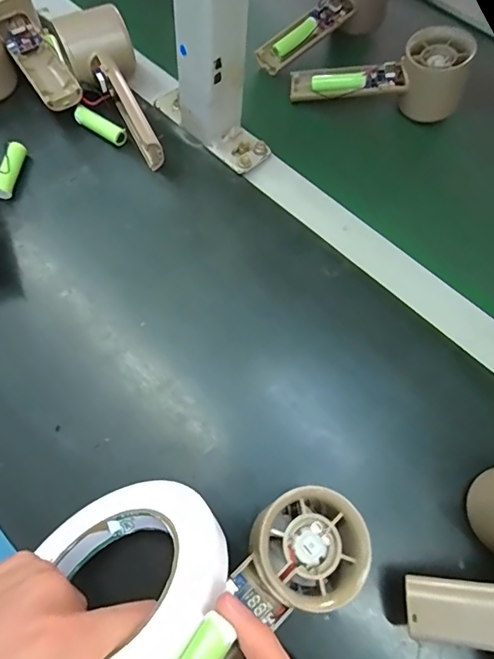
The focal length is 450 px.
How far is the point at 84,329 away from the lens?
330mm

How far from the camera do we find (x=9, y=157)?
1.220 feet

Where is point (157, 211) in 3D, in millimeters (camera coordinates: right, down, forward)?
(-74, -97, 369)

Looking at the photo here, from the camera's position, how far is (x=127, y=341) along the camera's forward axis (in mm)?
327

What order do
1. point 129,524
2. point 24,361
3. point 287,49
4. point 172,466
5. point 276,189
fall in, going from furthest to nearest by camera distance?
point 287,49 → point 276,189 → point 24,361 → point 172,466 → point 129,524

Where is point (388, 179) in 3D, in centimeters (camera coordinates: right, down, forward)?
(15.2, -16.1, 48.2)

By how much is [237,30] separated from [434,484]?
0.343 metres

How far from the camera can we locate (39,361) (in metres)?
0.324

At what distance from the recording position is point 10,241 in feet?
1.185

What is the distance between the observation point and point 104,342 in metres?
0.326

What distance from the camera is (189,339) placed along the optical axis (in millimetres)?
328

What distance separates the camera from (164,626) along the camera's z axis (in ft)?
0.630

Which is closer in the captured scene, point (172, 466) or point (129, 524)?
point (129, 524)

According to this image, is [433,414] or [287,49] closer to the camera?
[433,414]

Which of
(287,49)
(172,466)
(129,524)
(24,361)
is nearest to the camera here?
(129,524)

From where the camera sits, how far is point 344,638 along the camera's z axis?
263 millimetres

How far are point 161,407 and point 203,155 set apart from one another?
0.224 m

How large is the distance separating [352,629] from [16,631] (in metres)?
0.187

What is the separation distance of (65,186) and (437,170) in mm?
372

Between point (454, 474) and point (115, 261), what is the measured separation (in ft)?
0.951

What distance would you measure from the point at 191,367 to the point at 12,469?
0.430 ft

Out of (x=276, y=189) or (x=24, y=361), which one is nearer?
(x=24, y=361)

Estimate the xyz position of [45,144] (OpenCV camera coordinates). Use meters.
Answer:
(-0.179, -0.164, 0.397)
